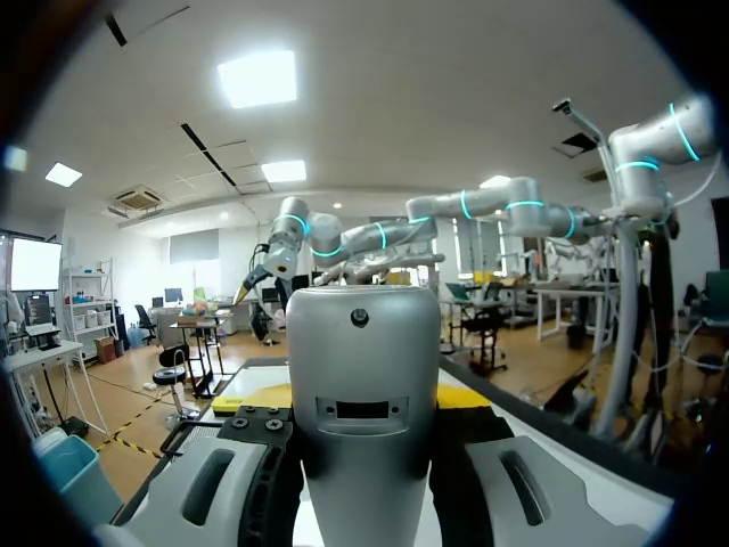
Prompt: What's farther from the viewpoint: the point at (332,210) or the probe @ (362,354)?
Response: The point at (332,210).

Prompt: which one closer to camera, the point at (551,236) or the point at (215,106)?
Response: The point at (551,236).

Prompt: Next: depth of the point at (284,180) minus depth of the point at (539,113). Roughly is fine. Spell it out.
Response: One hundred seventy centimetres.

